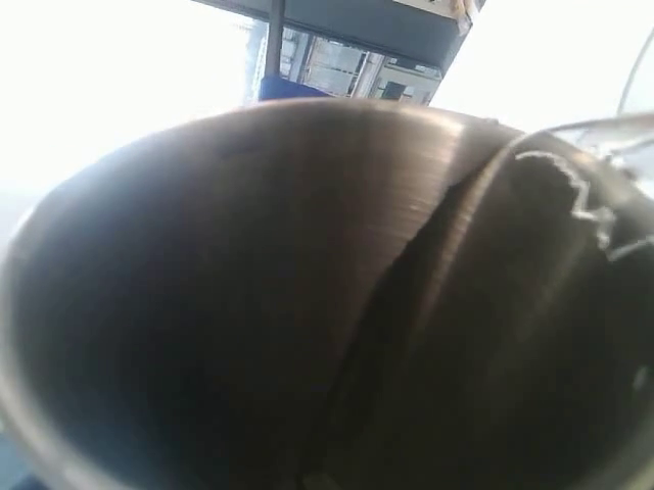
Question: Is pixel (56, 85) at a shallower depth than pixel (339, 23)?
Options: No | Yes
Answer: No

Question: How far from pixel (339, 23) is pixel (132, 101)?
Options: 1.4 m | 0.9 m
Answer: 1.4 m

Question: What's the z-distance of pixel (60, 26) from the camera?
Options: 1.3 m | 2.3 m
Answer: 2.3 m

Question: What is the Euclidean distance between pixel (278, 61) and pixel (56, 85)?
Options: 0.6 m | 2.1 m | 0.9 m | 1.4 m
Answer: 1.4 m

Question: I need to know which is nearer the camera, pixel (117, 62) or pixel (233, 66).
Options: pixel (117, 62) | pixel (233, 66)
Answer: pixel (117, 62)

